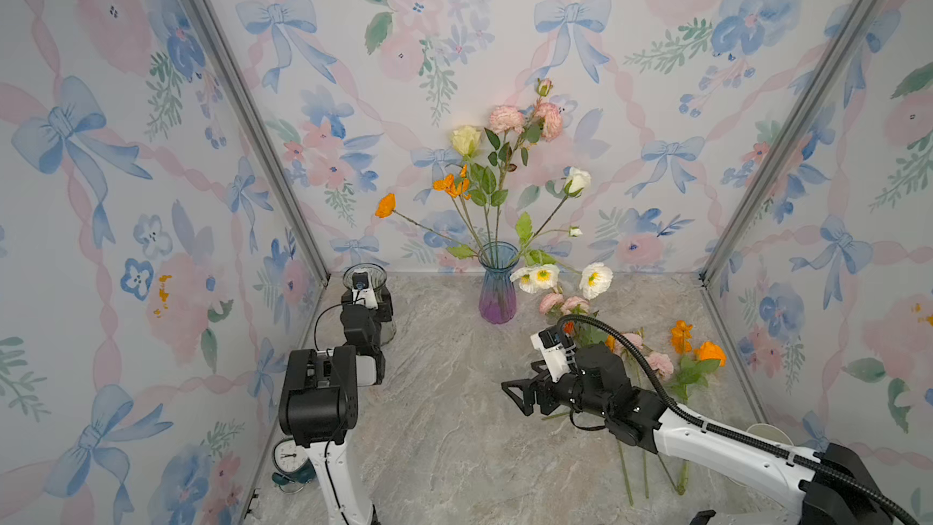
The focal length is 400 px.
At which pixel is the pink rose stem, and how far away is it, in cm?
(509, 135), 91.4 cm
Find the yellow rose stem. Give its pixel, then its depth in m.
(466, 142), 0.892 m
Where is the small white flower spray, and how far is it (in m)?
(542, 270), 0.686 m
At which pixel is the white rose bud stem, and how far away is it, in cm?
(577, 180), 83.1 cm
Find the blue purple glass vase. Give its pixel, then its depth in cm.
(498, 300), 108.8 cm
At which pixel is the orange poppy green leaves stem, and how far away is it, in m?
(704, 358), 1.005 m
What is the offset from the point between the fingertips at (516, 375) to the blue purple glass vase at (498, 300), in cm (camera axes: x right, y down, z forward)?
-3.1, -16.0, 30.2
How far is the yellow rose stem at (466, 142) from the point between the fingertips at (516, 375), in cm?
52.5
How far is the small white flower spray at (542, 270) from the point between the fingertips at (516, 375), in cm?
22.1
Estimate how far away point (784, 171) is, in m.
0.957
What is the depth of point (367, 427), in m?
0.934
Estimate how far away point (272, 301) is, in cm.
100.3
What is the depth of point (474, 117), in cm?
90.4
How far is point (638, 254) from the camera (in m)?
1.228
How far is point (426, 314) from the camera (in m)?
1.138
